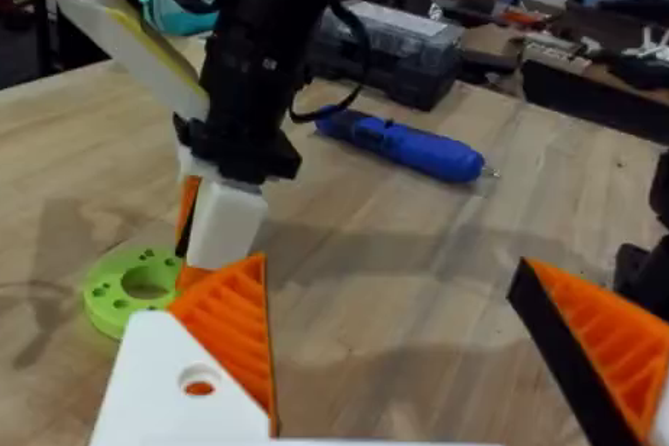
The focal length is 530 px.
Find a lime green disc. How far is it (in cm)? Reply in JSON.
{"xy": [128, 287], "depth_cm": 39.1}
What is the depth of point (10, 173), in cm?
50.8
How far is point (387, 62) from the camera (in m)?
0.792
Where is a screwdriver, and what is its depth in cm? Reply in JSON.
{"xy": [417, 149], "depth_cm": 60.7}
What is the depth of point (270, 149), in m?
0.301
